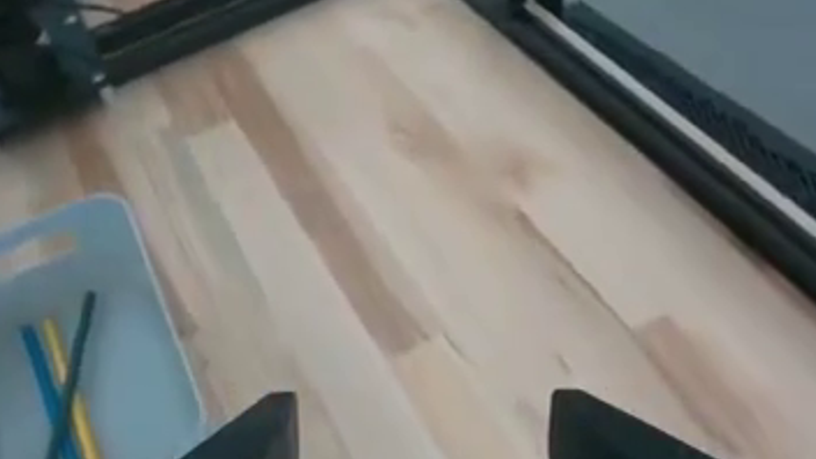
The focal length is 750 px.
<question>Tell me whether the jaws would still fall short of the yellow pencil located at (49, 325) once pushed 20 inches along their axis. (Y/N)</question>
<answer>N.</answer>
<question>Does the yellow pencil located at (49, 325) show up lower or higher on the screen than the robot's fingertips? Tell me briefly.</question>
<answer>The yellow pencil located at (49, 325) is higher in the image.</answer>
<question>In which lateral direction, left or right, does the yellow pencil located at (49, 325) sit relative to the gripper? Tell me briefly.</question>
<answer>Left, judging by the image.</answer>
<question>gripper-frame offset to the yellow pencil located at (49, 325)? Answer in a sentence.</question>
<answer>The gripper should go 8.3 inches left, 5.6 inches down and 14.1 inches forward.</answer>
